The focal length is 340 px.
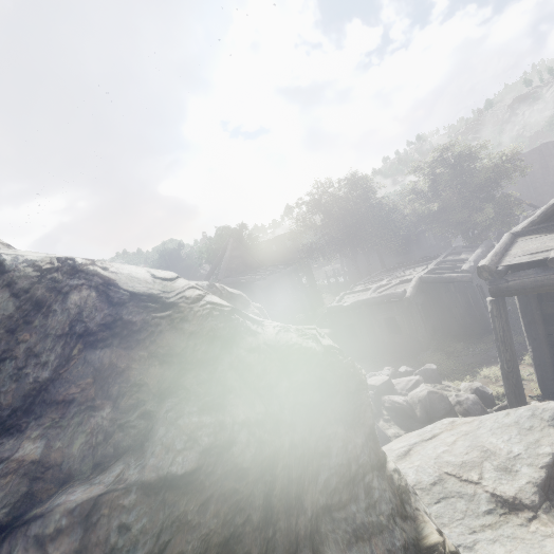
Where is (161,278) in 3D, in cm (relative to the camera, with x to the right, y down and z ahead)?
(-50, 1, 146)

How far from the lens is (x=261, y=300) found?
2332cm

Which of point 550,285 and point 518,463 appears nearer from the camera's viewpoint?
point 518,463

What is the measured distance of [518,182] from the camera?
2371 inches

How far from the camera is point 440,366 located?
13814 millimetres

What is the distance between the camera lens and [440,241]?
37338mm

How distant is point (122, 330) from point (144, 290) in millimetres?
203

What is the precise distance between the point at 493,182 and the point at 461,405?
74.3 ft

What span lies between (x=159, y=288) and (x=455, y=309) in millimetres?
18161

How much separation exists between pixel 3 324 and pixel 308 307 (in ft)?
124

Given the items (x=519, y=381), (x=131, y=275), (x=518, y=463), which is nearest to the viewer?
(x=131, y=275)

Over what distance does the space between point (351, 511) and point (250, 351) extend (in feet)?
2.90

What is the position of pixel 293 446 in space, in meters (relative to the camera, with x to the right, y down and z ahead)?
(0.06, 0.65, 1.32)

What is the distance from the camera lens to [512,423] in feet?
22.3

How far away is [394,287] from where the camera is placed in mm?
18218

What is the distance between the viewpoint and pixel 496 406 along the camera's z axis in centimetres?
979

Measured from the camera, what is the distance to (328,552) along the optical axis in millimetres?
1293

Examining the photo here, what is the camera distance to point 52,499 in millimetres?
871

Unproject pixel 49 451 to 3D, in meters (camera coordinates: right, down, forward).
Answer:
(-0.64, 0.49, 0.95)

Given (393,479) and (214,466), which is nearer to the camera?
(214,466)

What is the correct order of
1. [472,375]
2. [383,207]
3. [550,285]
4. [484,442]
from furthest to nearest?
[383,207] → [472,375] → [550,285] → [484,442]

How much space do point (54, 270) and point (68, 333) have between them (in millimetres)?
246
